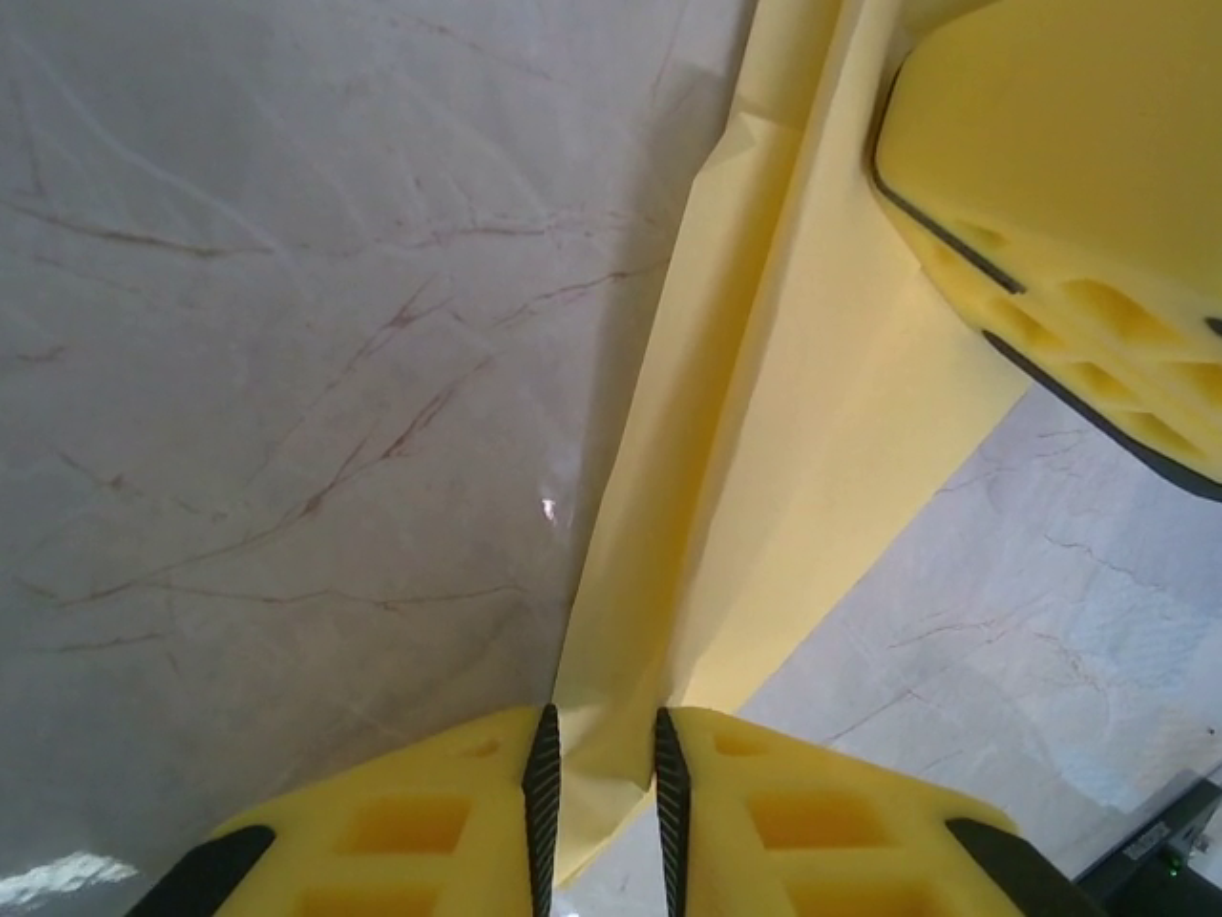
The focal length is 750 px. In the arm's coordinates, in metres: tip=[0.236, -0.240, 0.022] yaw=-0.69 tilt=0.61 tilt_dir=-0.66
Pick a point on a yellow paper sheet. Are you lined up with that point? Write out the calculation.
Yellow paper sheet: pixel (812, 386)
Going straight down, the gripper lands at: (579, 715)
Error right in the image ≈ 0.034 m
Error up in the image ≈ 0.039 m
Image right, in the arm's axes = (cos(yaw), sin(yaw)) = (cos(-0.69), sin(-0.69)) = (0.771, -0.637)
Image up, in the arm's axes = (-sin(yaw), cos(yaw)) = (0.637, 0.771)
Move = error right × image right + error up × image up = 0.034 × (0.771, -0.637) + 0.039 × (0.637, 0.771) = (0.051, 0.008) m
New position = tip + move = (0.236, -0.240) + (0.051, 0.008) = (0.287, -0.232) m
Length of the move = √(0.051² + 0.008²) = 0.052 m
Lined up (within 0.02 m)? 0.052 ≥ 0.02, so no
